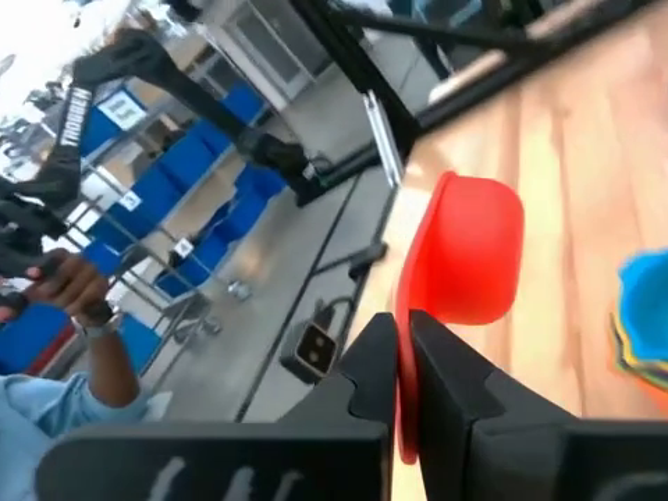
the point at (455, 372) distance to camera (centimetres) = 7.2
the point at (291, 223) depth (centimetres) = 352.8
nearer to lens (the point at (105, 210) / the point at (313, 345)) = point at (313, 345)
